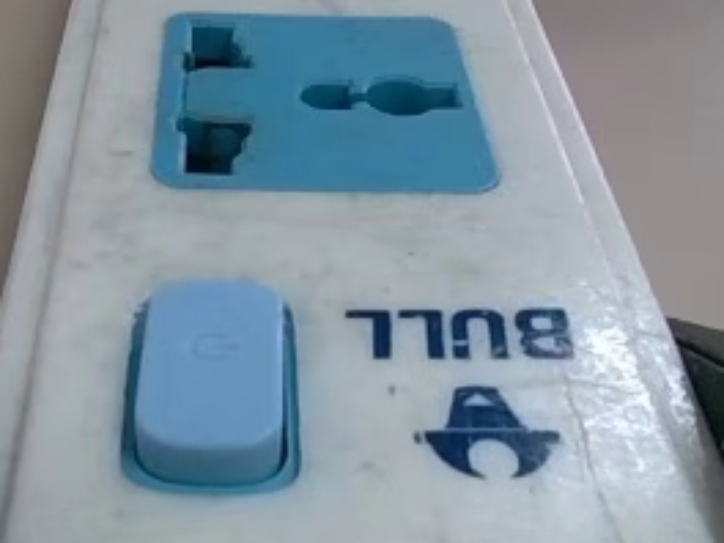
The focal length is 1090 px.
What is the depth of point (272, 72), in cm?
11.5
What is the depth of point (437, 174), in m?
0.102
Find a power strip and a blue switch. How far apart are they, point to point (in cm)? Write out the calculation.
Power strip: pixel (349, 505), depth ≈ 7.5 cm
Blue switch: pixel (215, 341), depth ≈ 8.1 cm
Offset in the image plane ≈ 1.4 cm
Depth offset = 8.1 - 7.5 = 0.6 cm
Straight-line distance = √(offset in the image plane² + depth offset²) = √(1.4² + 0.6²) = 1.5 cm
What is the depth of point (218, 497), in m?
0.075
